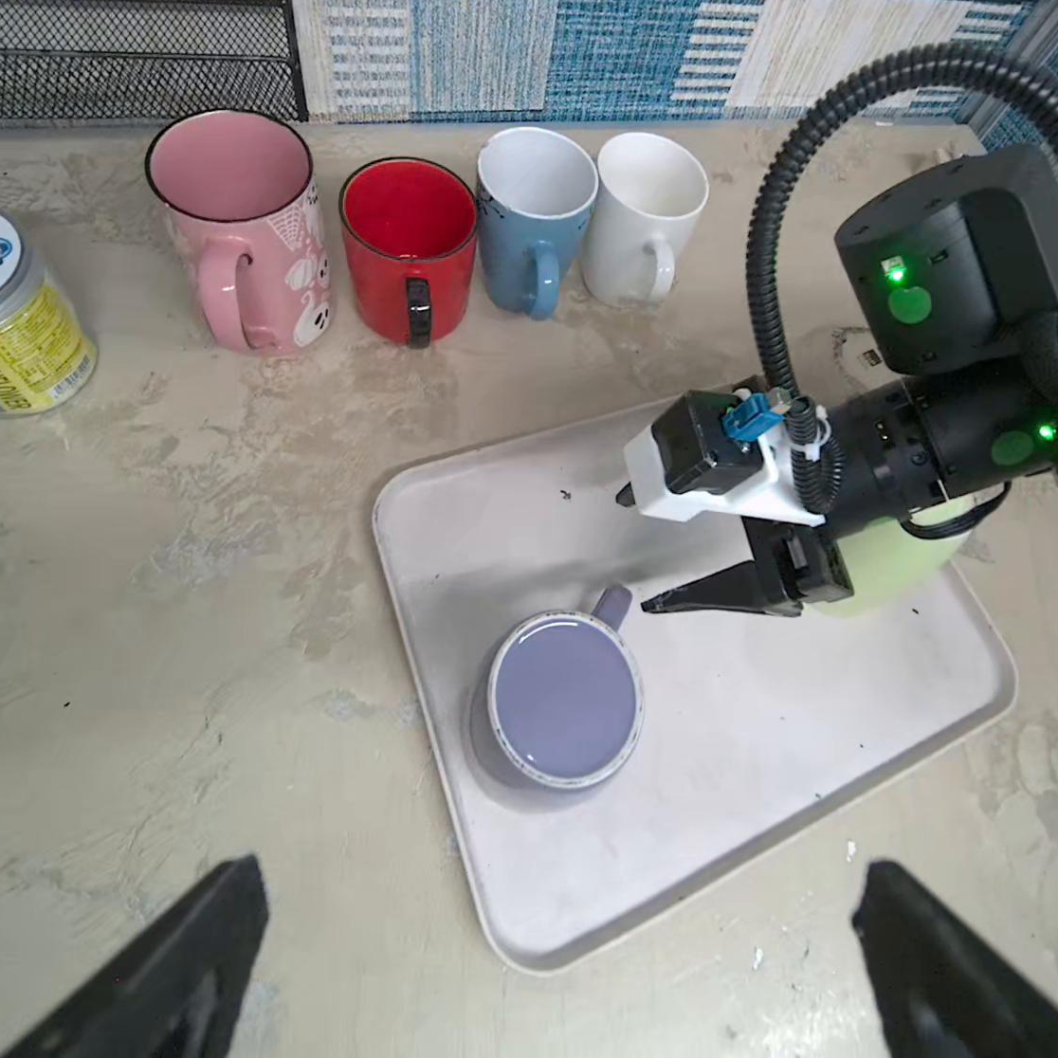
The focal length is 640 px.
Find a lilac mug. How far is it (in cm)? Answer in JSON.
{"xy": [228, 163], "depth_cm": 38.9}
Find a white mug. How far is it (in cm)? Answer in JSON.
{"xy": [650, 174], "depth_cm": 48.3}
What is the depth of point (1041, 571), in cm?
48.8
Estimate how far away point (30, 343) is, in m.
0.36
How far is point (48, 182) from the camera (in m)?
0.47
